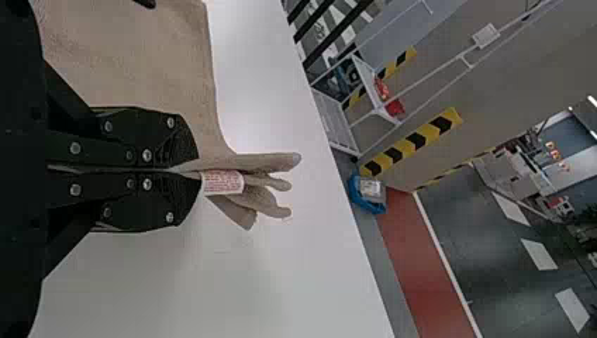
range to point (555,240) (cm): 812
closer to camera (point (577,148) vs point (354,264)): point (354,264)
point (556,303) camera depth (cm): 469
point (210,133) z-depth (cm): 36
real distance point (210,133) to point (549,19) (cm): 207
